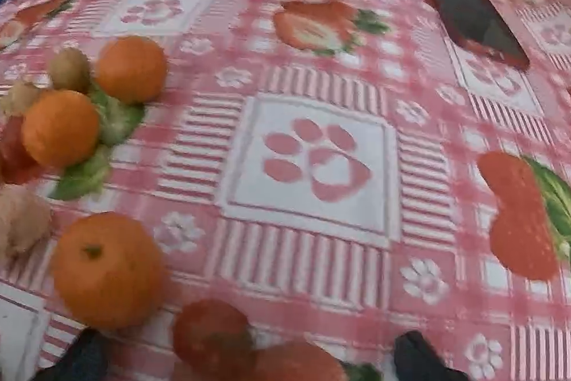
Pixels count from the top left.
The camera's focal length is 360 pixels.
Query: Move the orange at (60,130), not the camera: which way, horizontally, gets it centred in the image?
Result: Right.
Query: Horizontally, relative to the small red tomato at (213,340), is the orange at (60,130) left or right in the picture?
Result: Left.
Query: Is the small red tomato at (213,340) down or up from the orange at (60,130) as it appears in the image?
Result: Down.
